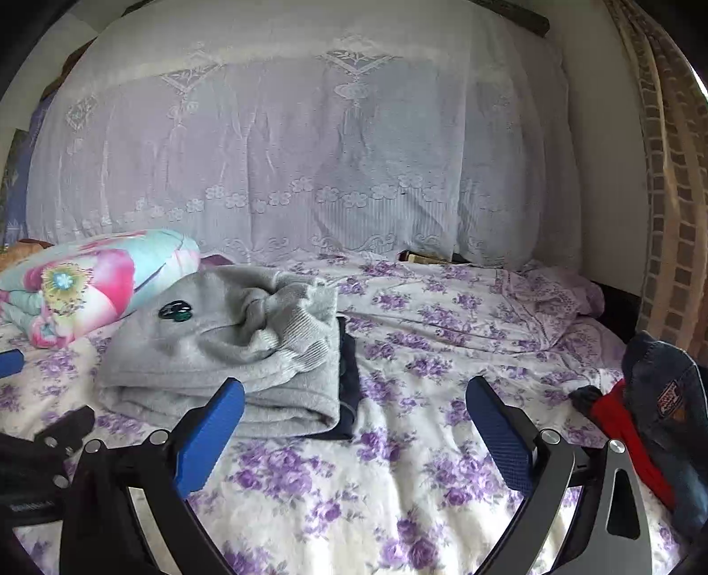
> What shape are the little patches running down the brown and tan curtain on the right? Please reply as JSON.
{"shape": "rectangular"}
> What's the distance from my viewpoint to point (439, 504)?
Its depth is about 14.8 cm.
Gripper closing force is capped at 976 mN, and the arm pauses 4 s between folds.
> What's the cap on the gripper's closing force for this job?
976 mN
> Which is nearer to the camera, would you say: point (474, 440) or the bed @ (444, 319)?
Point (474, 440), I think.
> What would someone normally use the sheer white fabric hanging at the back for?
Covering a window
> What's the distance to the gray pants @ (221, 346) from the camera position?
It's 19.5 cm away.
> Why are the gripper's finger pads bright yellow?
The gripper's finger pads are blue, not yellow.
